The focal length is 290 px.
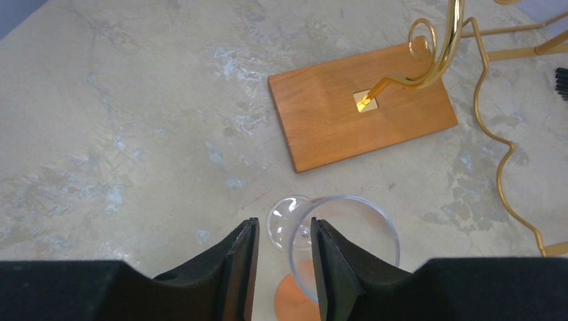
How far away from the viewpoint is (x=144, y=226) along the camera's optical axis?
1.077ft

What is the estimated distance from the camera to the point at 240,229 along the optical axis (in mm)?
125

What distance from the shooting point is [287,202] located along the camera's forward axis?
0.346m

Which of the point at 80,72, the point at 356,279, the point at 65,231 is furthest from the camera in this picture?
the point at 80,72

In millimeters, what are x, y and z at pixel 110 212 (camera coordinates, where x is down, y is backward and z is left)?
(55, -327, 203)

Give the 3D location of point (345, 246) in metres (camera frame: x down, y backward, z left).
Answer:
(0.029, -0.100, -0.020)

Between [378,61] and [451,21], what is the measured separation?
174 millimetres

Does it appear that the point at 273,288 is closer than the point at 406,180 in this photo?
Yes

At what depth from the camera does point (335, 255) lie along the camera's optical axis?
3.82 inches

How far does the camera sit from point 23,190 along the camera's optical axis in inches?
12.69

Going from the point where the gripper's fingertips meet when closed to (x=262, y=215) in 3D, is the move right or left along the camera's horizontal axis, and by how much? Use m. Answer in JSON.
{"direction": "left", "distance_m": 0.028}

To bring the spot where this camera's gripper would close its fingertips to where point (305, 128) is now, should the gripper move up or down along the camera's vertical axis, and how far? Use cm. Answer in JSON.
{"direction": "up", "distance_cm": 7.7}

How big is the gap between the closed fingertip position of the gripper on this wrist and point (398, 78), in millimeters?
193

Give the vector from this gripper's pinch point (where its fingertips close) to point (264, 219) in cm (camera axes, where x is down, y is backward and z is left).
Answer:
(3.0, -19.5, 2.6)

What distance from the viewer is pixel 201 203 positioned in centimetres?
33.7

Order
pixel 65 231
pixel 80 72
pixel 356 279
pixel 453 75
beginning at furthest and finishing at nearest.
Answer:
1. pixel 453 75
2. pixel 80 72
3. pixel 65 231
4. pixel 356 279

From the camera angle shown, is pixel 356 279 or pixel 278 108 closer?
pixel 356 279

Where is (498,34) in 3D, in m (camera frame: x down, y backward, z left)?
(-0.184, -0.407, -0.297)

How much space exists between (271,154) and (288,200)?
58 mm

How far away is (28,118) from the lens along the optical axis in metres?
0.334

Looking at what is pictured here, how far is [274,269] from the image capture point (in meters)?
0.334

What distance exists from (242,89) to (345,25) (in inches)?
6.52

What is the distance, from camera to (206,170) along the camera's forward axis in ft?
1.127

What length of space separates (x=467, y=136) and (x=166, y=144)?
1.252ft

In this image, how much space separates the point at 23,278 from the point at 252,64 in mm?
364

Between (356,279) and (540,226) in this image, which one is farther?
(540,226)

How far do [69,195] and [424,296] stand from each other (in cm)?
39.2
